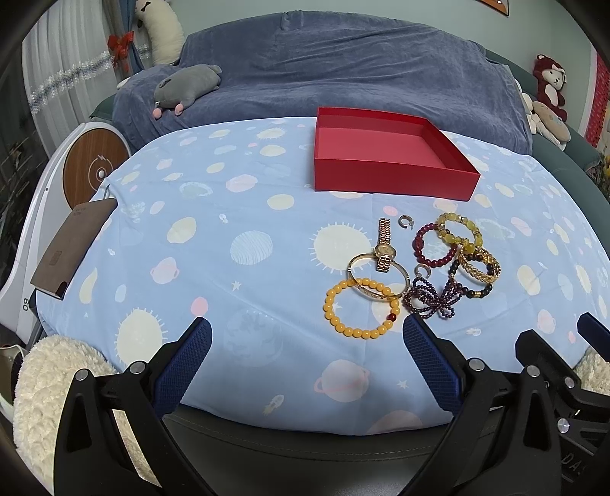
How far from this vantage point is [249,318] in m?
0.192

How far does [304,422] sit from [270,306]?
103mm

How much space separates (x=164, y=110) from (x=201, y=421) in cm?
128.0

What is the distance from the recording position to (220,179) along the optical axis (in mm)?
341

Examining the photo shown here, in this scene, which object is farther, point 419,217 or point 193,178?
point 193,178

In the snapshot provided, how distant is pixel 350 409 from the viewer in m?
0.140

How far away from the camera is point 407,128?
431 mm

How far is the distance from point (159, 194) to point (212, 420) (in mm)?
342

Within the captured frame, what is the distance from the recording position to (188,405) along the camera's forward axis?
14.4 centimetres

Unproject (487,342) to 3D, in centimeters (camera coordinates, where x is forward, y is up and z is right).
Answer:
(15.8, -8.9, 17.1)

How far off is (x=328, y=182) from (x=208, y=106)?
923mm

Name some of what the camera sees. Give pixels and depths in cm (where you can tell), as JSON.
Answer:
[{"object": "brown card", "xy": [73, 248]}, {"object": "gold bangle", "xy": [378, 277]}, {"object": "empty red box", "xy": [385, 160]}, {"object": "orange bead bracelet", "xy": [360, 309]}, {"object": "gold watch", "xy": [384, 246], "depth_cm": 23.2}, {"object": "purple bead strand", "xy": [433, 301]}]

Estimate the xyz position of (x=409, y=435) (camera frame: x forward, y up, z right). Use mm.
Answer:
(121, -141, 78)

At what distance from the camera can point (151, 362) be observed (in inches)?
2.59

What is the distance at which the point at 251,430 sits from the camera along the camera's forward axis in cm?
13.5

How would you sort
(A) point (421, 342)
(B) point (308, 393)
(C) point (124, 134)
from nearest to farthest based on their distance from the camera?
(A) point (421, 342) < (B) point (308, 393) < (C) point (124, 134)

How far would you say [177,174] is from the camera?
366 millimetres
